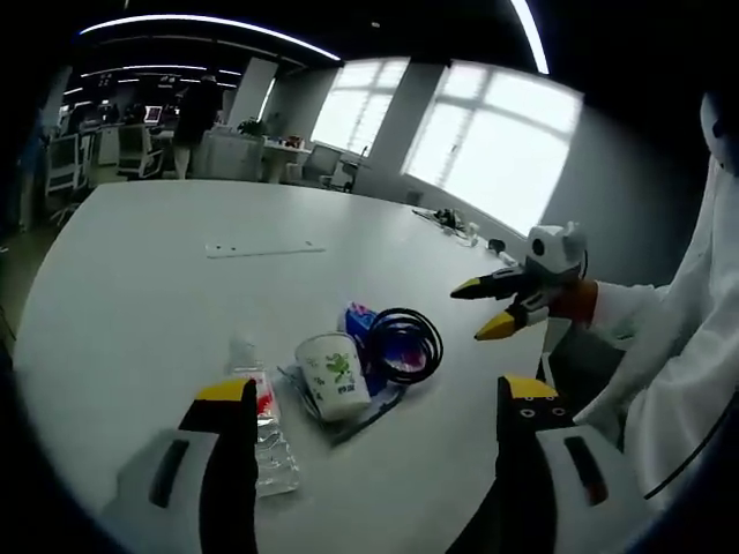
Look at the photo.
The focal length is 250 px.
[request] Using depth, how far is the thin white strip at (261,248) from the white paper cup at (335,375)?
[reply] 0.375 metres
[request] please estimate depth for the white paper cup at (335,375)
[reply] 0.216 metres
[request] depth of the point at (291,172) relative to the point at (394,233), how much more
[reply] 1.869 metres
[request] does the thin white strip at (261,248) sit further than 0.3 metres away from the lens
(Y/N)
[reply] Y
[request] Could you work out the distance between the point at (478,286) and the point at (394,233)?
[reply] 0.640 metres
